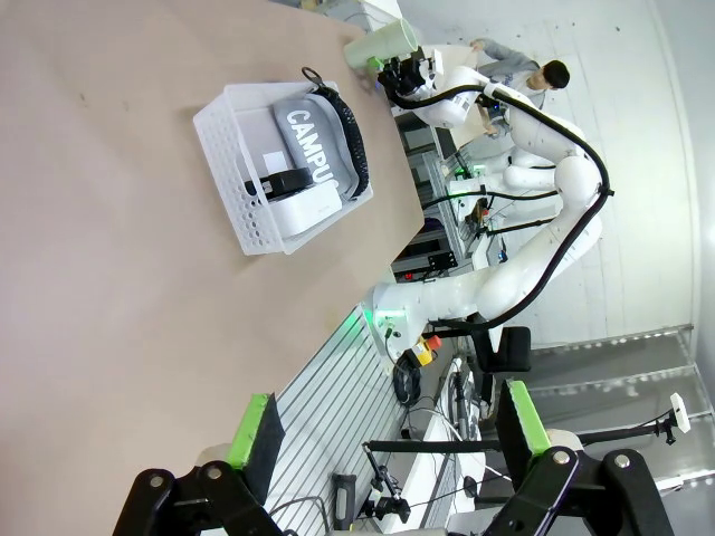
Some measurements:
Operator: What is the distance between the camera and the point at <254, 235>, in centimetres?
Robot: around 48.9 centimetres
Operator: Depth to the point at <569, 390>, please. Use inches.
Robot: around 111.4 inches
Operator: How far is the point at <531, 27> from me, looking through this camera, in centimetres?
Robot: around 250.2 centimetres
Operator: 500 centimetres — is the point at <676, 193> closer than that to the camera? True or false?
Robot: true
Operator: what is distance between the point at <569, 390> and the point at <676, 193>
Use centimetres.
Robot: around 181.4 centimetres
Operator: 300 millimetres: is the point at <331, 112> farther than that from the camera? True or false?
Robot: true
